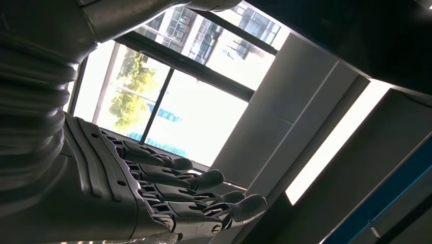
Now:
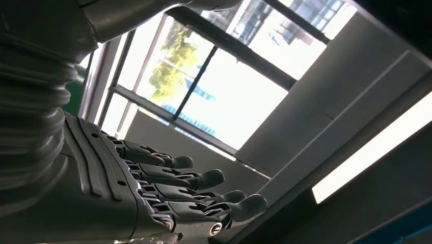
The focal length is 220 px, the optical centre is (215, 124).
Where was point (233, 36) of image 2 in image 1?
[190, 57]
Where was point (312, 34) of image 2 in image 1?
[262, 48]
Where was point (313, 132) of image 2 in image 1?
[278, 138]
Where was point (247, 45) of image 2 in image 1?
[205, 63]
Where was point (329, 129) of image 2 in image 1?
[291, 132]
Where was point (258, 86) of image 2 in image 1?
[220, 101]
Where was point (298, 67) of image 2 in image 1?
[254, 79]
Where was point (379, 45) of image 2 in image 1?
[319, 52]
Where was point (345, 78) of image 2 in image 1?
[296, 84]
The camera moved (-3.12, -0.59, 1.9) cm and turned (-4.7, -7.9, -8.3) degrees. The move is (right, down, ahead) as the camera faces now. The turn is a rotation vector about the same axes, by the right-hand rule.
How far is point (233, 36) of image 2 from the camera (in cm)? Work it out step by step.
Match in image 1: (190, 57)
Lens distortion: small
Without the rotation = (190, 57) rotated by (4.7, 7.9, 8.3) degrees = (232, 36)
Parallax in x = 232 - 233 = -1 px, too small to triangulate
Depth by eye: about 283.2 cm
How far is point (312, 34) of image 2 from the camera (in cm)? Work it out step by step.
Match in image 1: (262, 48)
Lens distortion: small
Without the rotation = (262, 48) rotated by (4.7, 7.9, 8.3) degrees = (310, 34)
Parallax in x = 310 - 312 = -2 px, too small to triangulate
Depth by eye: about 256.4 cm
